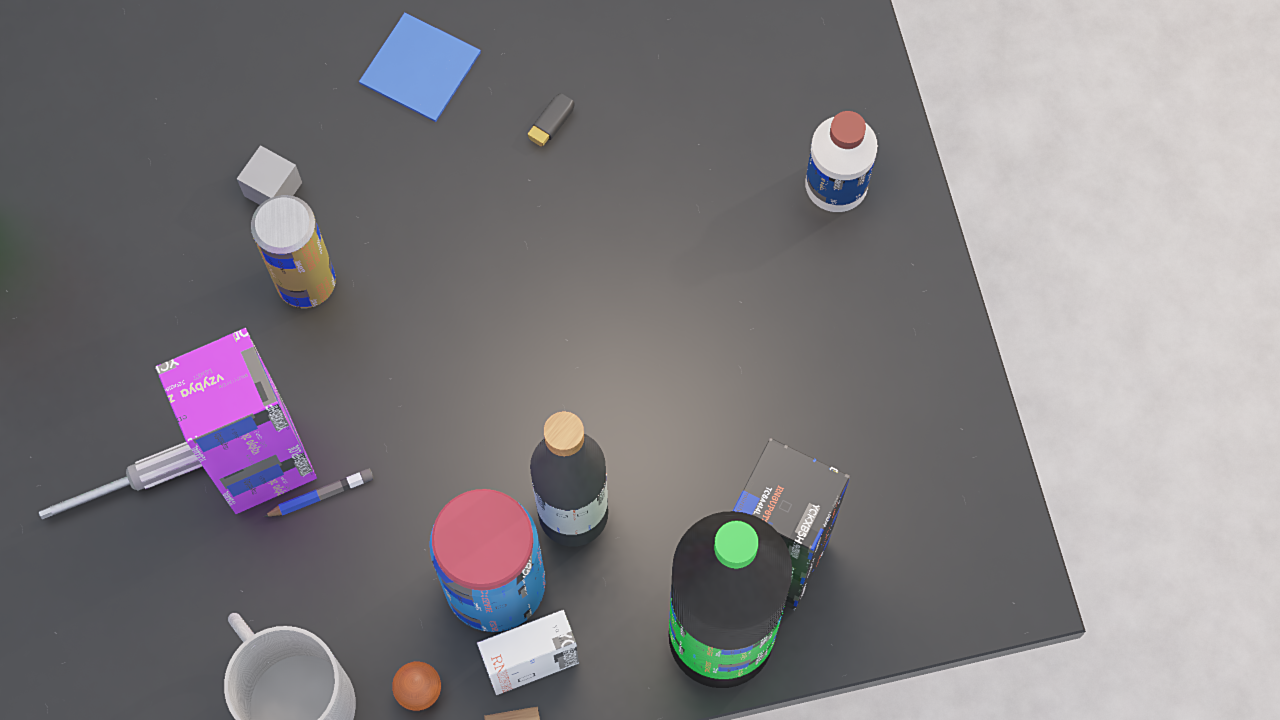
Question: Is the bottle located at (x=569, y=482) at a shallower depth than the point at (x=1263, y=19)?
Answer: Yes

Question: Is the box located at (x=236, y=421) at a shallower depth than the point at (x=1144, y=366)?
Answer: Yes

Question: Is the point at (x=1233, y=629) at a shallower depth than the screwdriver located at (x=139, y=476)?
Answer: No

